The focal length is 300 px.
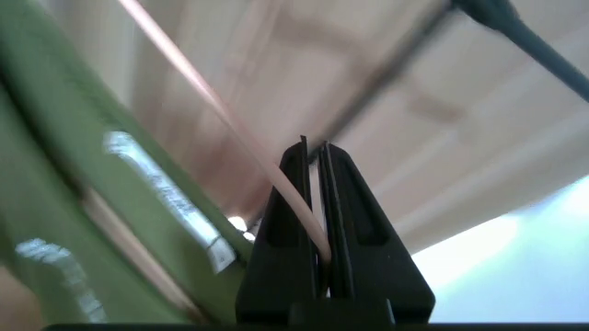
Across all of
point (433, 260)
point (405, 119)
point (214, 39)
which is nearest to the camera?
point (214, 39)

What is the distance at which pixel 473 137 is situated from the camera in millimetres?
850

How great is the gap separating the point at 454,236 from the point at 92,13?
1236mm

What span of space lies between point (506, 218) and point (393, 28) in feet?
2.388

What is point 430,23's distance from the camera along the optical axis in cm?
60.4

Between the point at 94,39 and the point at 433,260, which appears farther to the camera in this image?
the point at 433,260

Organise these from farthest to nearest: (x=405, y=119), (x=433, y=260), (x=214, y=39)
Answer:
1. (x=433, y=260)
2. (x=405, y=119)
3. (x=214, y=39)

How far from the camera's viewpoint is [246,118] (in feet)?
2.691

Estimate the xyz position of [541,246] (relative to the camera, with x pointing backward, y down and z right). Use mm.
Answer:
(-901, 243, 752)

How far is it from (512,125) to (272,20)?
0.668 metres

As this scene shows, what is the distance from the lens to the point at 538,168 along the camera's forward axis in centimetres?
81.7

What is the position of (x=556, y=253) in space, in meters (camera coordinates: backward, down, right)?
(-0.882, 0.257, 0.779)

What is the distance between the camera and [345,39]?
63.7 centimetres

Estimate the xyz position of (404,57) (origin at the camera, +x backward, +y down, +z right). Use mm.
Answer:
(-667, -245, 247)

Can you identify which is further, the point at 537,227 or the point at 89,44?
the point at 537,227

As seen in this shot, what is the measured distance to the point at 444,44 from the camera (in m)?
0.649

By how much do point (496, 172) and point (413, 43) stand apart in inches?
19.48

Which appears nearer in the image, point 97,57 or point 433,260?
point 97,57

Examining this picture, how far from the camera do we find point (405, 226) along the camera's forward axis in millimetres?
1138

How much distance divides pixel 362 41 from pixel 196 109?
1.490ft

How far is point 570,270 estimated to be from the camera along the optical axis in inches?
34.19

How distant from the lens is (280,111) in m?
0.803

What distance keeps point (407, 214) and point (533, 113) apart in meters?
0.512
